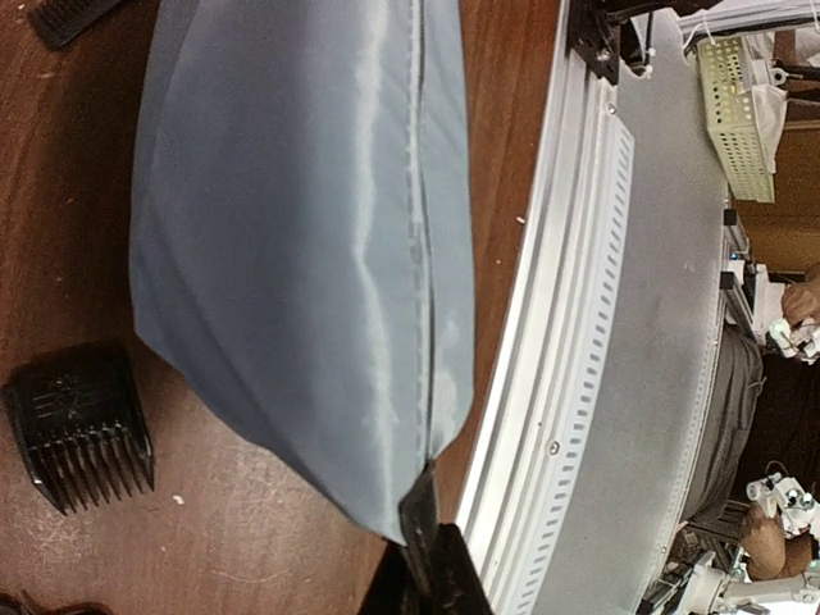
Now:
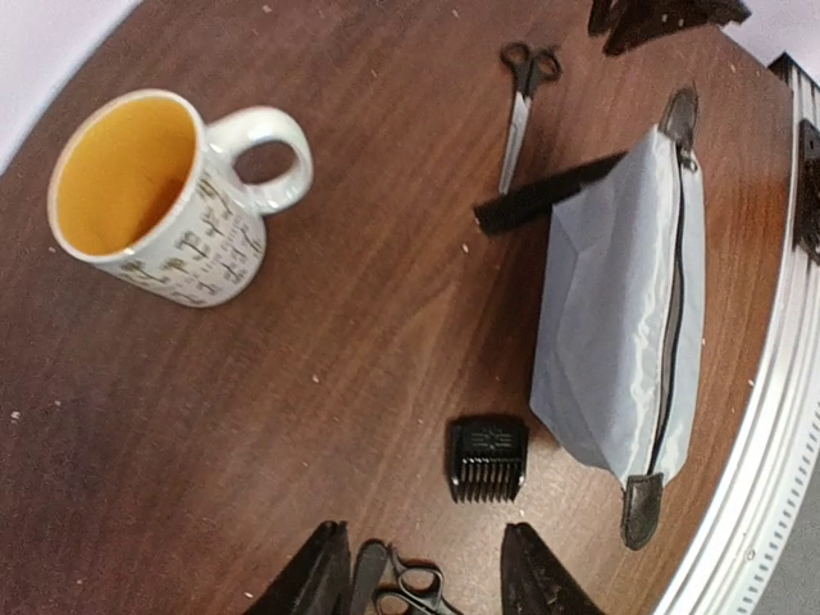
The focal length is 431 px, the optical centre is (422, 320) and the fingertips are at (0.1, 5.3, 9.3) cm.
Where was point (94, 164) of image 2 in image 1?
out of view
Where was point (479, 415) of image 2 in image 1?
[45, 356]
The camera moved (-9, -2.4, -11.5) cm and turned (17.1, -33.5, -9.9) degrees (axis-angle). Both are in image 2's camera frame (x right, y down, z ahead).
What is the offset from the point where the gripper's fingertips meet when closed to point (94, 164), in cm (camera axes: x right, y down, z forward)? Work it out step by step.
In image 1: out of view, so can't triangulate
Depth by eye ~ 17.0 cm
Right of the camera ~ -17.1 cm
Down from the camera ~ -8.1 cm
Offset = (right, down, depth) - fingertips = (-17.1, -8.1, 17.0) - (0.1, 5.3, 9.3) = (-17.2, -13.4, 7.7) cm
If I closed now, would that point be between the fingertips? no
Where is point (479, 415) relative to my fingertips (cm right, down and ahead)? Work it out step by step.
In image 1: (45, 356)
Lens distortion: too large to triangulate
Depth by eye ~ 27.1 cm
Right of the camera ~ 3.7 cm
Down from the camera ~ 6.1 cm
Offset = (right, down, depth) - fingertips = (3.7, 6.1, 27.1) - (0.1, 5.3, 9.3) = (3.6, 0.8, 17.8) cm
If I closed now, would that point be between the fingertips? no
